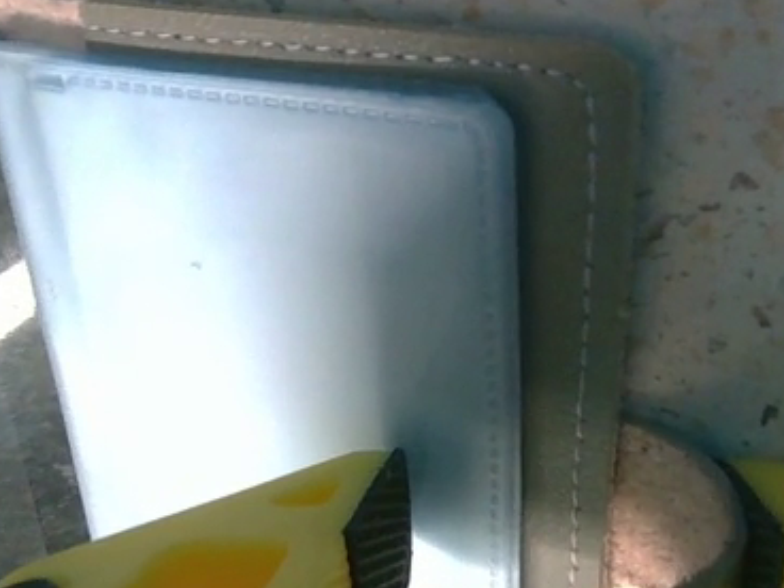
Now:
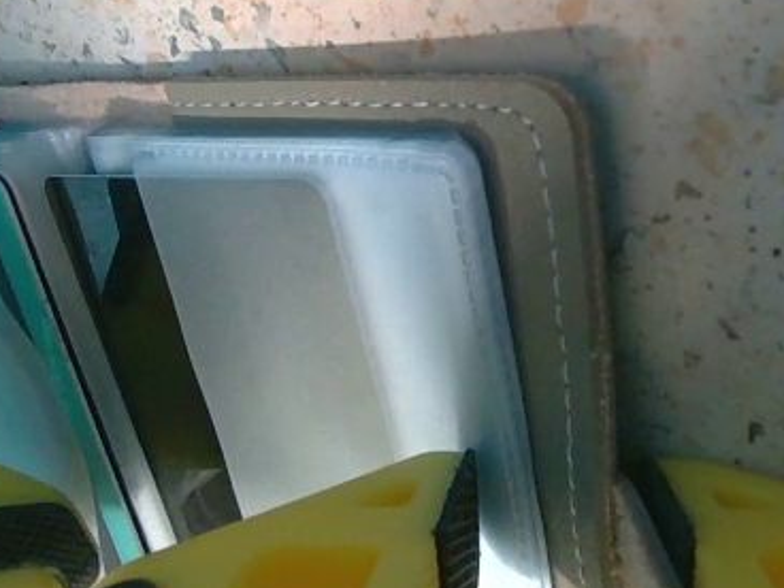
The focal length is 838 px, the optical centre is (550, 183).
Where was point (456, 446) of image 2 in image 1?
moved
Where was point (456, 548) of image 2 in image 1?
on the gripper
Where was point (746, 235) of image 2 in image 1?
out of view
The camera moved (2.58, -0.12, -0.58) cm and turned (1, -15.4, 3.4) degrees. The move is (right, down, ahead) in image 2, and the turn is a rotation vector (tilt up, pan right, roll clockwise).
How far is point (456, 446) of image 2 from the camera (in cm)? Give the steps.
In image 1: it moved, so can't triangulate
Depth by eye ≈ 9.3 cm
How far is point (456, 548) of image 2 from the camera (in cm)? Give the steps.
In image 1: it moves with the camera, so can't triangulate
Depth by eye ≈ 7.8 cm
